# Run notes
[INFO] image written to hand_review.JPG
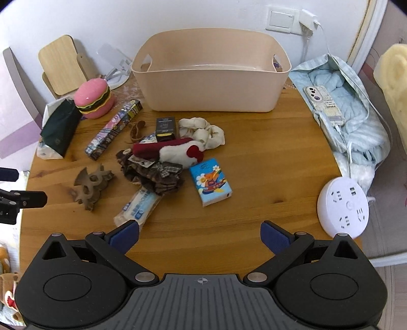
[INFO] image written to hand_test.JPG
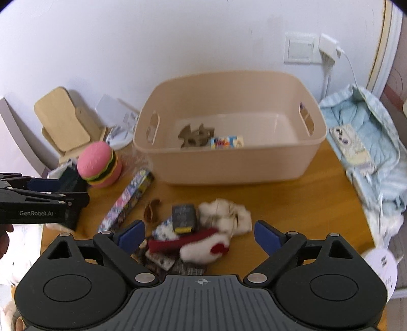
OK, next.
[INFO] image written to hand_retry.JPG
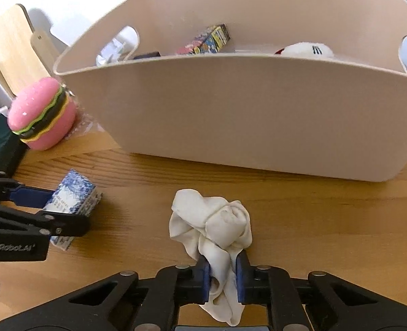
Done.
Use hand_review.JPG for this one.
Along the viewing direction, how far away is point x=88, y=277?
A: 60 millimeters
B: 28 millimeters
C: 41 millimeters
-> C
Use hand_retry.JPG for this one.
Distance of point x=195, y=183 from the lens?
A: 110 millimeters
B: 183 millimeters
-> B
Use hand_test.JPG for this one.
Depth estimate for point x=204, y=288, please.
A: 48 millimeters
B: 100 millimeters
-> A
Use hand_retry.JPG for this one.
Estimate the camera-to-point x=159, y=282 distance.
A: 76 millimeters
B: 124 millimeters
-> A
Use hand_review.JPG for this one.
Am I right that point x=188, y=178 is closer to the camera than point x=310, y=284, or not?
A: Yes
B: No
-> B
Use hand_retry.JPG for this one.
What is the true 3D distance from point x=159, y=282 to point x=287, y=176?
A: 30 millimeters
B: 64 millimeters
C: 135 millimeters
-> C
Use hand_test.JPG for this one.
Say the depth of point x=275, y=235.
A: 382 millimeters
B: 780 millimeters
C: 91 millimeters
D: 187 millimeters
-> C
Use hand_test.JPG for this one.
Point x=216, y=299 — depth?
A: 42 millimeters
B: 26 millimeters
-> A
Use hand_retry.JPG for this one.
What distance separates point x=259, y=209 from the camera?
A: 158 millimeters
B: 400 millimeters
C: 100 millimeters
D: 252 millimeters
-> A
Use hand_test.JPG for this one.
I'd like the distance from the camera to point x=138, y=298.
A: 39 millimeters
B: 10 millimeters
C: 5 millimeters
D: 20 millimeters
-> A
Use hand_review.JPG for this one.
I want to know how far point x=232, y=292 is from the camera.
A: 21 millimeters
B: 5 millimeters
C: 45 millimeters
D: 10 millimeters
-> C
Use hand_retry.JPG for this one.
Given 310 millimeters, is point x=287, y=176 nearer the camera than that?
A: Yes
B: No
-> A
